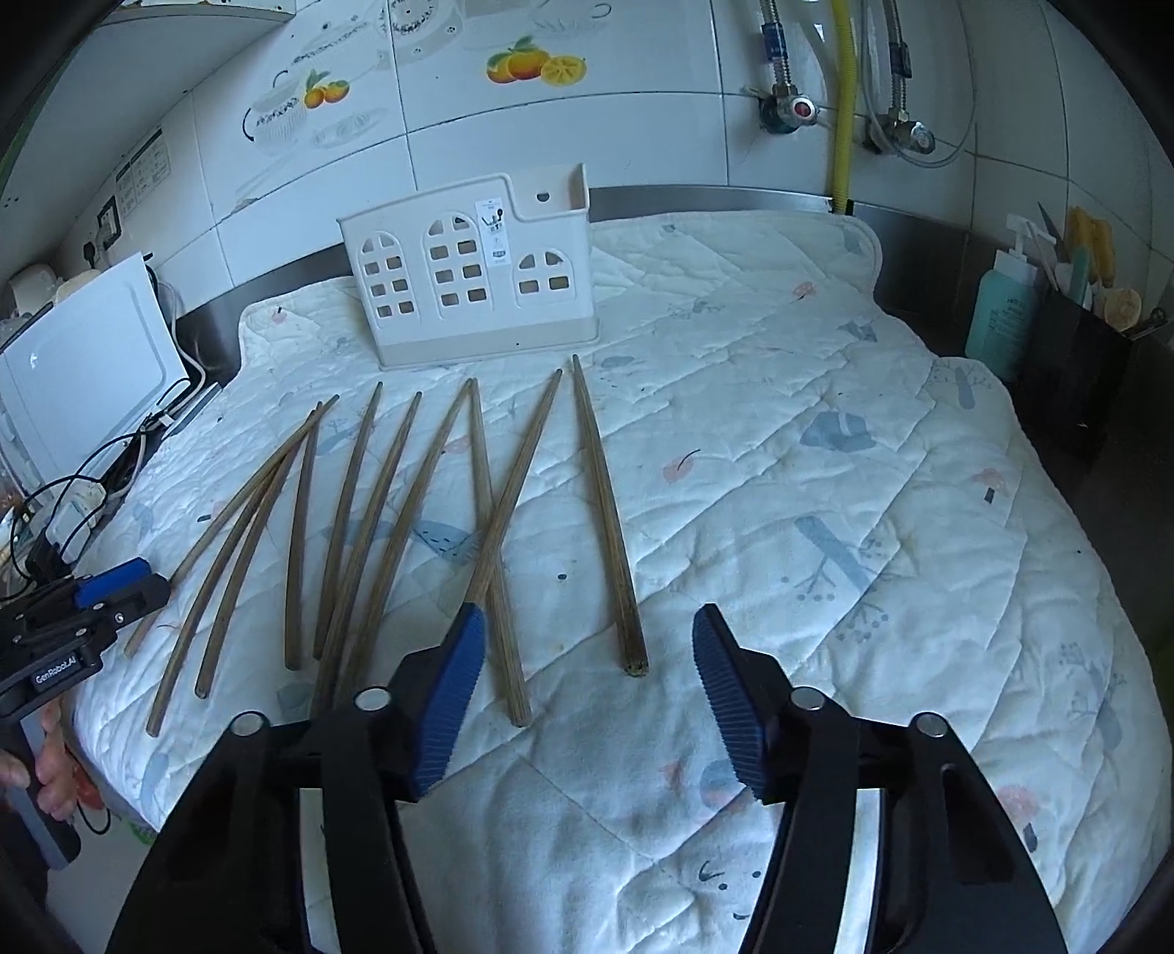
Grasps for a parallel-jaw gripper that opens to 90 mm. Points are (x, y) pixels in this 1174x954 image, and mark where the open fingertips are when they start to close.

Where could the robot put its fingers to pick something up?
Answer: [[469, 479], [570, 491]]

